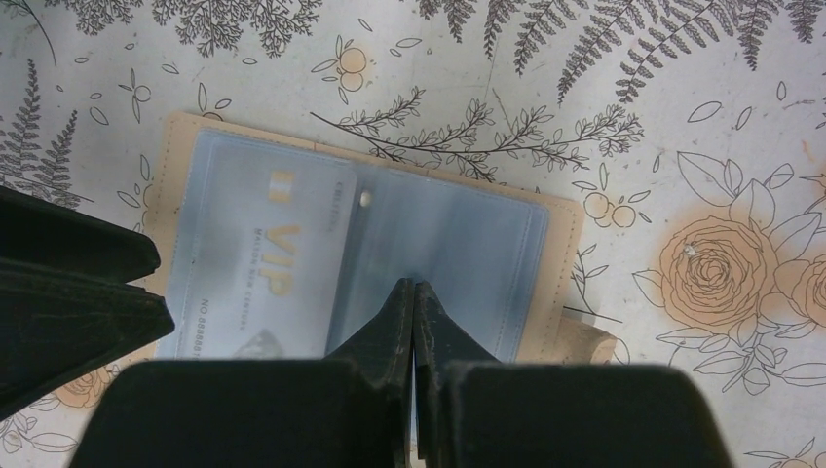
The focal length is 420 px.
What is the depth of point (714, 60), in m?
0.148
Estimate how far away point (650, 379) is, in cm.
3.2
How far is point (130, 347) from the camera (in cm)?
11.2
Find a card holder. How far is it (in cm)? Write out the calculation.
Pixel: (308, 224)
Endpoints: (175, 240), (527, 313)
Span in pixels = sqrt((527 - 175)^2 + (313 - 240)^2) = 359 px
Real span ≈ 13.7 cm
Distance from the camera = focal length * real span / span in pixels = 420 * 13.7 / 359 = 16.0 cm
